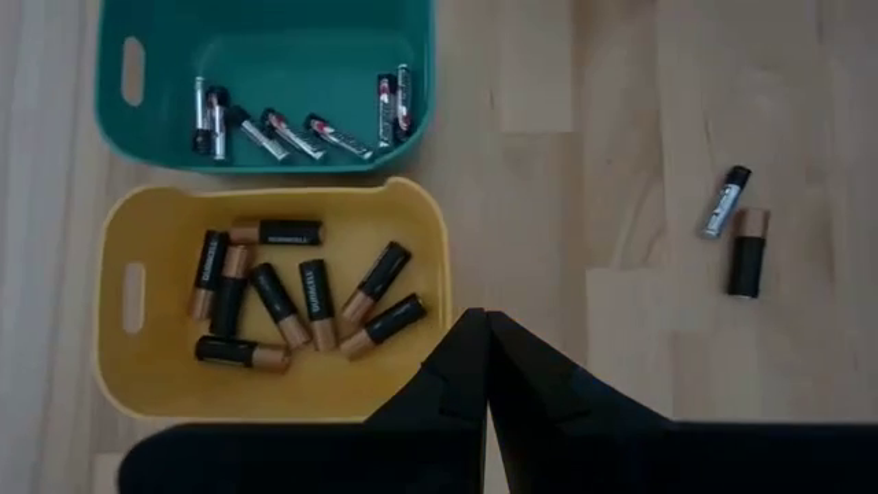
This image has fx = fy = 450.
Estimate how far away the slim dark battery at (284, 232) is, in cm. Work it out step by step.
Real span: about 5.1 cm
Opposite edges: (229, 232), (323, 232)
Apparent span = 323 - 229 = 94 px
Distance from the camera = focal length * real span / apparent span = 450 * 5.1 / 94 = 24.4 cm
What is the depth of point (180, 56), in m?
0.248
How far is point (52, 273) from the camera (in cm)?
25.3
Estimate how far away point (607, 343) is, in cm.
24.2
